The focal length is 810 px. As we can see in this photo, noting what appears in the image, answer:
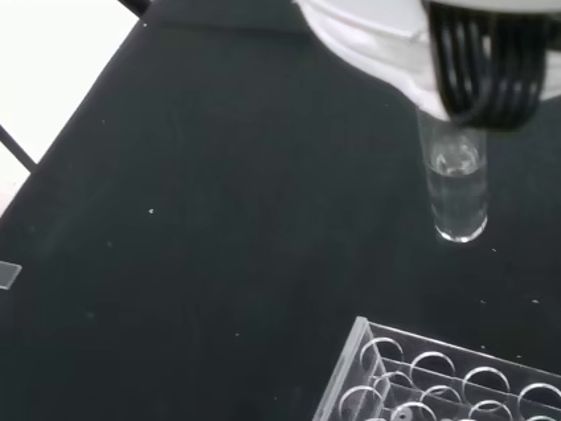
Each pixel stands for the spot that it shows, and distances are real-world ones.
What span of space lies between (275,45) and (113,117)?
0.131 meters

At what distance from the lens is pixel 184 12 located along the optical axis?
0.656 m

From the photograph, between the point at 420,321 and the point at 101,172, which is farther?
the point at 101,172

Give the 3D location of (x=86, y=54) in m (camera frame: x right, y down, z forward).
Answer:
(-0.378, -0.306, 1.617)

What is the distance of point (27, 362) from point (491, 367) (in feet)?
0.896

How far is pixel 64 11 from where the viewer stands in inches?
67.23

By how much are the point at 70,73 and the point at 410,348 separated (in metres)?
1.334

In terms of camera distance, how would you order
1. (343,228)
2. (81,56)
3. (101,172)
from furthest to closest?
(81,56)
(101,172)
(343,228)

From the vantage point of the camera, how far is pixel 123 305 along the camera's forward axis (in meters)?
0.500

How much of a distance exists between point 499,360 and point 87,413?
23.0 centimetres

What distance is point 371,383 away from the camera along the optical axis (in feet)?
1.272

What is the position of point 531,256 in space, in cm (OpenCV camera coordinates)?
(14.1, 2.6, 44.9)

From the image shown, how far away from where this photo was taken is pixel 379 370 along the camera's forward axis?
39.0 cm

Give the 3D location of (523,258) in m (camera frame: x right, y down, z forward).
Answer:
(0.137, 0.027, 0.450)

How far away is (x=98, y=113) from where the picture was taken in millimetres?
609

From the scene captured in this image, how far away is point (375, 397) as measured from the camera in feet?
1.291

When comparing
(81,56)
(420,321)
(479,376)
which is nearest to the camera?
(479,376)

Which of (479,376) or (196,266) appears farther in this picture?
(196,266)

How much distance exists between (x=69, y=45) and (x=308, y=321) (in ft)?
4.322

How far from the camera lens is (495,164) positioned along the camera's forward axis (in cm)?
49.3

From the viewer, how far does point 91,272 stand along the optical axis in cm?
52.1

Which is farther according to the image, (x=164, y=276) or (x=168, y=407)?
(x=164, y=276)

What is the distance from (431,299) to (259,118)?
191 millimetres
